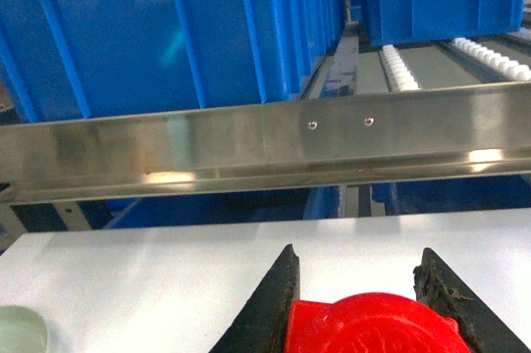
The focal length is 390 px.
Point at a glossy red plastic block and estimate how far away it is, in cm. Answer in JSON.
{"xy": [380, 349], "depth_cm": 6.4}
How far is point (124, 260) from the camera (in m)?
0.49
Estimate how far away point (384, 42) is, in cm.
84.6
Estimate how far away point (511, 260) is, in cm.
42.1
